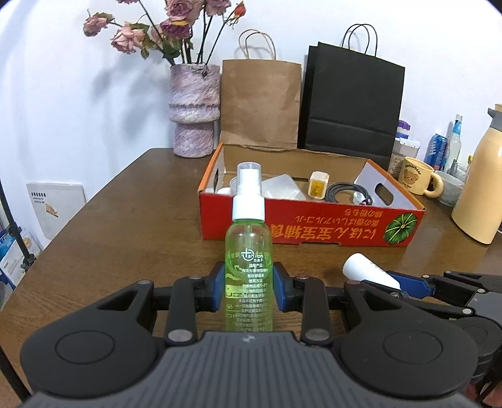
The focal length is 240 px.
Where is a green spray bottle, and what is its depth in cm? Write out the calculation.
Position in the image: (248, 241)
Edges: (225, 246), (271, 246)
Apparent span = 271 - 225 = 46 px
True span: about 2.8 cm
Distance = focal length * true span / apparent span = 240 * 2.8 / 46 = 14.6 cm
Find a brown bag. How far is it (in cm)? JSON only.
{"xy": [260, 91], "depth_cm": 53.6}
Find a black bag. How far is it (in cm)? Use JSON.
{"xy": [353, 91], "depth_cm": 47.9}
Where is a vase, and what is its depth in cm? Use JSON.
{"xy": [194, 105], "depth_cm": 49.6}
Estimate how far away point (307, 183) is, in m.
0.487
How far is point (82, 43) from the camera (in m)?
0.472
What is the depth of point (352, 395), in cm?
3.5
